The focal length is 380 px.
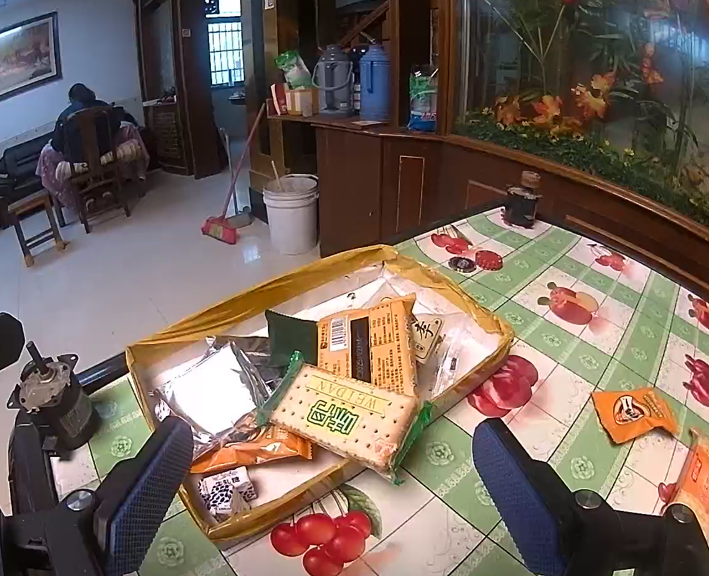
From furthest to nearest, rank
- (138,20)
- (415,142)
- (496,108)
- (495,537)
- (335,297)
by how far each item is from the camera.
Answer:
1. (138,20)
2. (415,142)
3. (496,108)
4. (335,297)
5. (495,537)

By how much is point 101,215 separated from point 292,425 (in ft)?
11.508

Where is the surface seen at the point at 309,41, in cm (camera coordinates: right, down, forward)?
(-23.8, -146.4, 191.3)

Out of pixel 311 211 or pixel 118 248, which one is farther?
pixel 118 248

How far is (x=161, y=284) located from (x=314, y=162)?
1144mm

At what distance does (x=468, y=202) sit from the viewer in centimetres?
146.7

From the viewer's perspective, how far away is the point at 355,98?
5.420 feet

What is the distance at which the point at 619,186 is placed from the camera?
1.020 metres

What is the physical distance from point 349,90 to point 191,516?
70.35 inches

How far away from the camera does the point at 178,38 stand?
2798mm

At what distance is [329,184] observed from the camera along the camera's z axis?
1813mm

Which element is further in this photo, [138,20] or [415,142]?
[138,20]

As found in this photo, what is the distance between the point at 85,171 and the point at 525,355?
3215mm

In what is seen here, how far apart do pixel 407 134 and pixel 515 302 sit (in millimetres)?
1204

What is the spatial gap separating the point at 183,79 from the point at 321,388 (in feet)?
12.669

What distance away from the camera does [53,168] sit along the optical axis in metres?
2.250

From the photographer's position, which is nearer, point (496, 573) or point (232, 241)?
point (496, 573)

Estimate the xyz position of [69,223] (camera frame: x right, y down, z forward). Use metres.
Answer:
(-2.579, -0.646, 2.753)

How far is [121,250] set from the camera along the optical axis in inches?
88.33

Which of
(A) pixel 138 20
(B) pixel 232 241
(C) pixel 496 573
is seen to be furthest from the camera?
(A) pixel 138 20

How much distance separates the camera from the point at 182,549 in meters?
0.184

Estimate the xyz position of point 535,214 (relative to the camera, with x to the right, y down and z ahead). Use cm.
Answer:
(31.9, -13.3, 61.4)

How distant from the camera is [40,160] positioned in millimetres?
2234
